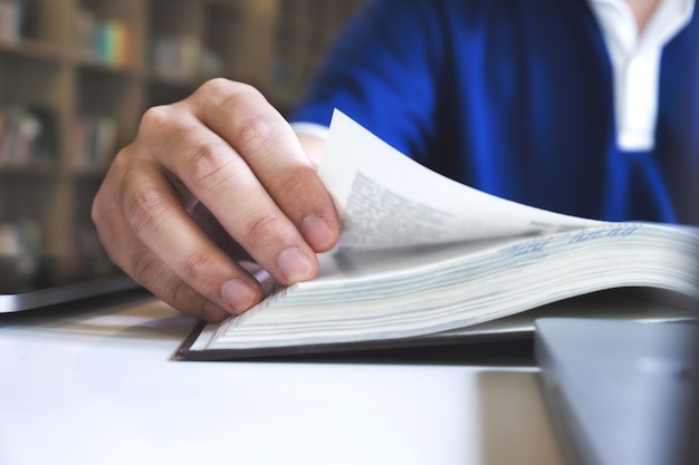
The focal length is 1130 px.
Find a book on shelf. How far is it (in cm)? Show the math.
Pixel: (94, 142)
Edges: (88, 168), (101, 115)
Size in the image = √((101 - 88)² + (168 - 115)²) = 55 px
True size ≈ 22.0 cm
Distance = focal length · true size / size in the image = 1130 · 22.0 / 55 = 452.0 cm
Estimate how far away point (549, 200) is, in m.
1.64
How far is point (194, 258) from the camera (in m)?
0.94
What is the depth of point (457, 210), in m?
0.89
